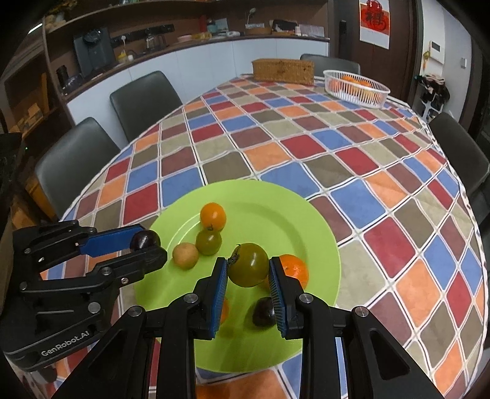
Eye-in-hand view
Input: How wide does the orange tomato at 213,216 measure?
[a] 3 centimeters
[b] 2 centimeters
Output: a
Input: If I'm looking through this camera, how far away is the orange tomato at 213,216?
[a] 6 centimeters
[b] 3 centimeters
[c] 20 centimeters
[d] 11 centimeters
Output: c
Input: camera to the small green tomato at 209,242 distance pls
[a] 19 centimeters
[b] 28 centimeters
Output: a
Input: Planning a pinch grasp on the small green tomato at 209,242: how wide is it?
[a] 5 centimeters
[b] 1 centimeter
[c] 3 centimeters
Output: c
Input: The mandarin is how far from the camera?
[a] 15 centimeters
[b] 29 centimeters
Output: a
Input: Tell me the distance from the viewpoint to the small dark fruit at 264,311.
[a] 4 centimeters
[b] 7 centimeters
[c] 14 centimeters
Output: c
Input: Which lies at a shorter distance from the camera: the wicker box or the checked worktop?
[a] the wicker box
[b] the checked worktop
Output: b
